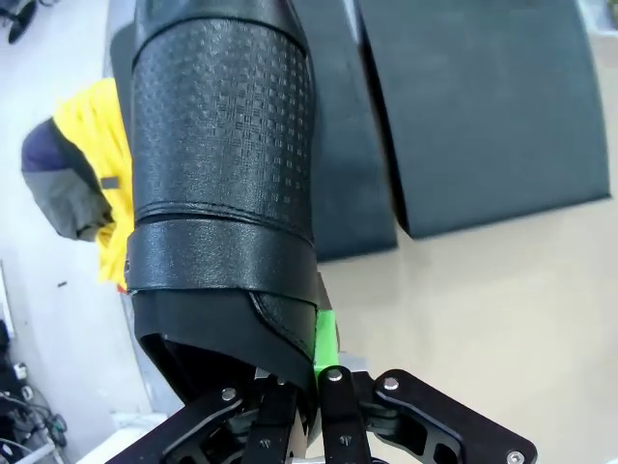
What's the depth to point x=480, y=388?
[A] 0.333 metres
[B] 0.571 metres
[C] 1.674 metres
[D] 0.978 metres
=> A
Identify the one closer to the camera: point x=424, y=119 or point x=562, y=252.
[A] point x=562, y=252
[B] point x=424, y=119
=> B
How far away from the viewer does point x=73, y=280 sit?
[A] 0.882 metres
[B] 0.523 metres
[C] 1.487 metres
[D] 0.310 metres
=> C
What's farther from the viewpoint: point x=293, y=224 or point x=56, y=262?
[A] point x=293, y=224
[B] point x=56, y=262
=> B
